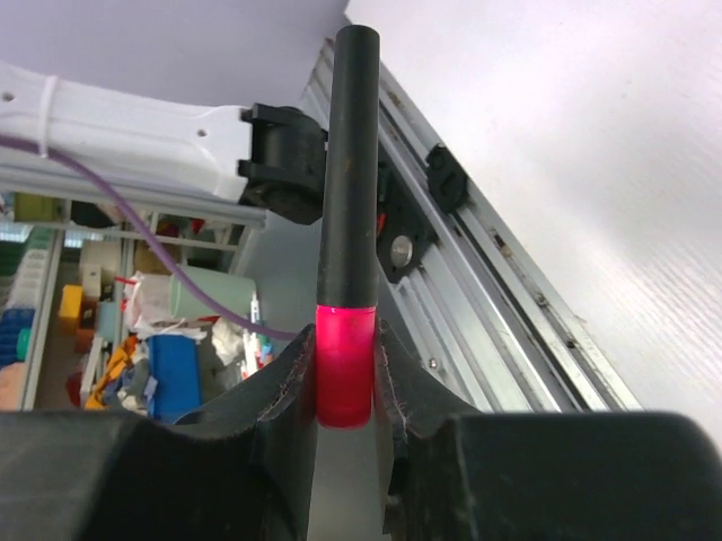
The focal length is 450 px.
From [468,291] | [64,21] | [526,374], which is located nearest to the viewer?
[526,374]

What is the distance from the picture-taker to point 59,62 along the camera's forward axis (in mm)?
532

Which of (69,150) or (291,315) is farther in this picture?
(291,315)

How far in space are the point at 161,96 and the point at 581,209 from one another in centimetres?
56.4

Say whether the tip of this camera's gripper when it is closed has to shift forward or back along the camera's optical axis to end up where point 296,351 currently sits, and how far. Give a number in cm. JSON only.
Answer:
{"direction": "back", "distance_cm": 3.7}

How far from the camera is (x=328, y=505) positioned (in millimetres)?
476

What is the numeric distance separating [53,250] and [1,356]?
0.470 meters

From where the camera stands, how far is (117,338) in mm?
1721

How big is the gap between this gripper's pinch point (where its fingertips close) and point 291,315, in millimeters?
470

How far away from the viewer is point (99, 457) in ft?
0.105

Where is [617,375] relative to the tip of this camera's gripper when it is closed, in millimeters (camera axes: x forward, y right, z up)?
(84, 140, -35)

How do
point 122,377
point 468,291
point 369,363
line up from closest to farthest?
point 369,363 < point 468,291 < point 122,377

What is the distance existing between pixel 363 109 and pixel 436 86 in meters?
0.286

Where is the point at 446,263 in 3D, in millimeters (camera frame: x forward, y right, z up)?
(361, 67, 8)

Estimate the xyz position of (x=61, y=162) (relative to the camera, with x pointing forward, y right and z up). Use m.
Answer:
(0.313, -0.214, 0.079)

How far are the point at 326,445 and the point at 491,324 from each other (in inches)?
10.56

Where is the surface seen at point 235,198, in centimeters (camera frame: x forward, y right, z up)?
(35.6, -10.2, 6.0)

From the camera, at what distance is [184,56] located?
57.1cm

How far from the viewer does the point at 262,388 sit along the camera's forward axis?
89 mm

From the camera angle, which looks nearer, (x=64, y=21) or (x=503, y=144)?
(x=503, y=144)

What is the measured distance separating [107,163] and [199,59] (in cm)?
32.9

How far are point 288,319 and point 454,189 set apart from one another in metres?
0.339

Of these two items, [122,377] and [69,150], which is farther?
[122,377]

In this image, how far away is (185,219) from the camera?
6.674 feet

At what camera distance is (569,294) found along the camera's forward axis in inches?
10.31

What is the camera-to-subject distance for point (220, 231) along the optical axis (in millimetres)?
2061

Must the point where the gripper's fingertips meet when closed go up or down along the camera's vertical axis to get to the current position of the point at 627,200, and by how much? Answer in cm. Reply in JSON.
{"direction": "up", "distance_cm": 5.9}
